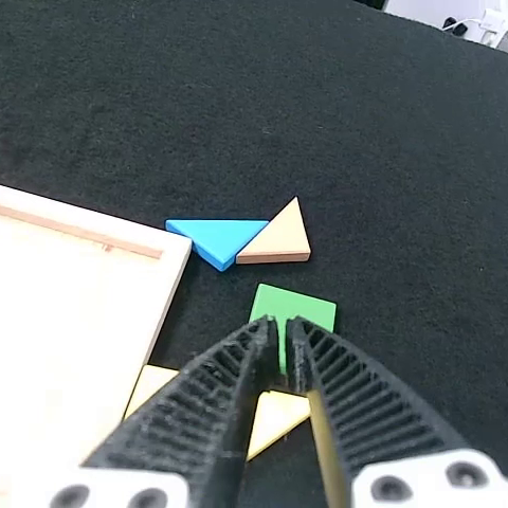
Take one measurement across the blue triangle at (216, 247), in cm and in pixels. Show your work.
Actual size ≈ 2.2 cm
Opposite edges: (216, 220), (216, 268)
Apparent size = 268 - 220 = 48 px
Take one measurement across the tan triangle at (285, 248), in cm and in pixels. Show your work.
Actual size ≈ 2.1 cm
Opposite edges: (265, 228), (297, 260)
Apparent size = √((297 - 265)² + (260 - 228)²) = 45 px
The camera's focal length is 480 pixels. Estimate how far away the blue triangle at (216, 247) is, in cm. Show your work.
Distance from the camera = focal length × actual size / apparent size = 480 × 2.2 / 48 = 22.0 cm
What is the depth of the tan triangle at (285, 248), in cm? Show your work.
Distance from the camera = focal length × actual size / apparent size = 480 × 2.1 / 45 = 22.4 cm
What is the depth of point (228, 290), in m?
0.205
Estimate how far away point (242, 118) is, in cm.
26.2
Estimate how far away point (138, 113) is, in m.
0.246
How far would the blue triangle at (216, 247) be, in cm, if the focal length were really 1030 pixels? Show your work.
Distance from the camera = focal length × actual size / apparent size = 1030 × 2.2 / 48 = 47.2 cm
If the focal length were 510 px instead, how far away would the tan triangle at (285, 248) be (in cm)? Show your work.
Distance from the camera = focal length × actual size / apparent size = 510 × 2.1 / 45 = 23.8 cm
